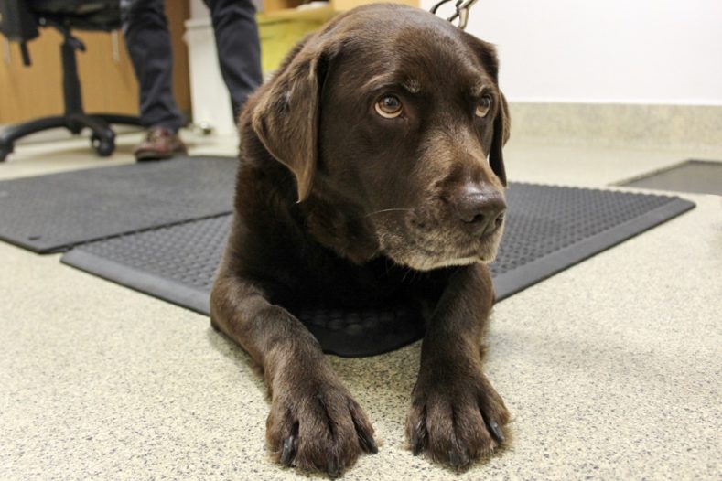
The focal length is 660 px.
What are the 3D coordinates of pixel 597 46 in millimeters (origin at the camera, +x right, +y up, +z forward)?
(1198, 986, 3361)

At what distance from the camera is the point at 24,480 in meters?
0.78

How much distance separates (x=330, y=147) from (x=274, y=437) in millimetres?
473

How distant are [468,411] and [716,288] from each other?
0.87m

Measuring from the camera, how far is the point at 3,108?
542 centimetres

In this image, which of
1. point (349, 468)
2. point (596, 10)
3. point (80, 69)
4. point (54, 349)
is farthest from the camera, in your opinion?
point (80, 69)

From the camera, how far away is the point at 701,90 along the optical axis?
3.05m

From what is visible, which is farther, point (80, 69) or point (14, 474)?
point (80, 69)

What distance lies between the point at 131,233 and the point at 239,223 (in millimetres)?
868

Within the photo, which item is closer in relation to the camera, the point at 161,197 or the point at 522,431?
the point at 522,431

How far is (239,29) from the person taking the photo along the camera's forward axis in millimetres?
3035

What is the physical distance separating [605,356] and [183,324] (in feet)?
2.56

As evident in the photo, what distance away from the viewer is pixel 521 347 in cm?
114

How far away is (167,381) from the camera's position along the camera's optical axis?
1051mm

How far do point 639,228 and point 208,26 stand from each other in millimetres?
3724

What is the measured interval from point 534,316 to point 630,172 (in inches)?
66.2

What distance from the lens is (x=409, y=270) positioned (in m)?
1.19

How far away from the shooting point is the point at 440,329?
1011 millimetres

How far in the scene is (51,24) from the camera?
3.88m

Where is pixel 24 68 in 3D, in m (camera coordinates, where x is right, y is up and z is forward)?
(-2.69, 1.38, 5.30)

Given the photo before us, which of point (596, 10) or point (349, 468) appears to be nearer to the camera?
point (349, 468)

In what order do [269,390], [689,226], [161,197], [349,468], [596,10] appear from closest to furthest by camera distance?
[349,468] → [269,390] → [689,226] → [161,197] → [596,10]

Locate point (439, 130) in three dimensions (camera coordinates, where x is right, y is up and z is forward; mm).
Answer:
(119, 167, 1001)
